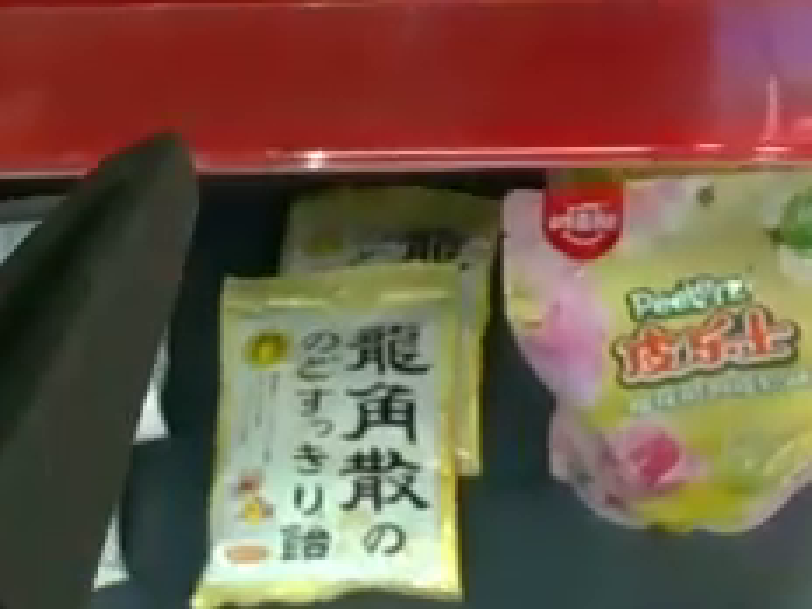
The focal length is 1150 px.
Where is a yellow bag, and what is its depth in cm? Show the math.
Pixel: (330, 523)
Opposite edges: (327, 274), (327, 600)
Span in pixels = 600 - 274 = 326 px
Actual span ≈ 17.5 cm
Distance from the camera = focal length × actual span / span in pixels = 1150 × 17.5 / 326 = 61.7 cm
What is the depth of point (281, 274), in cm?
67.4
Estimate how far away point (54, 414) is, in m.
0.09
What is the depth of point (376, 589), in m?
0.57
